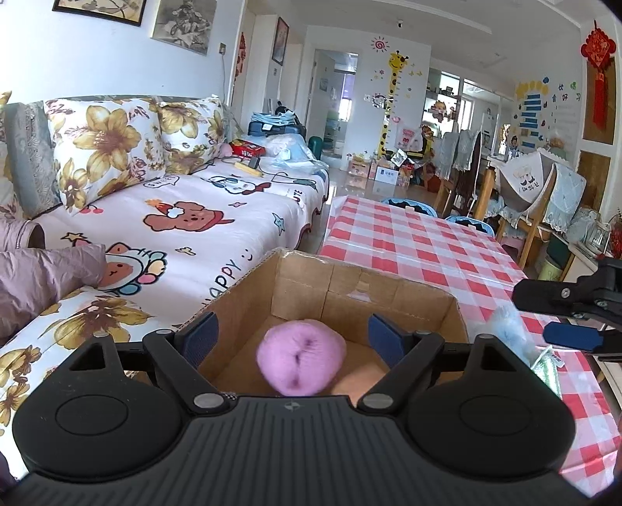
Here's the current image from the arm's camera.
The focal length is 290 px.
Is pixel [308, 158] located more distant from the camera compared to pixel [74, 261]? yep
Of the two, pixel [321, 52] and pixel [108, 37], which one is farther back? pixel [321, 52]
Report the depth value at pixel [443, 287]. (in m) approx. 0.45m
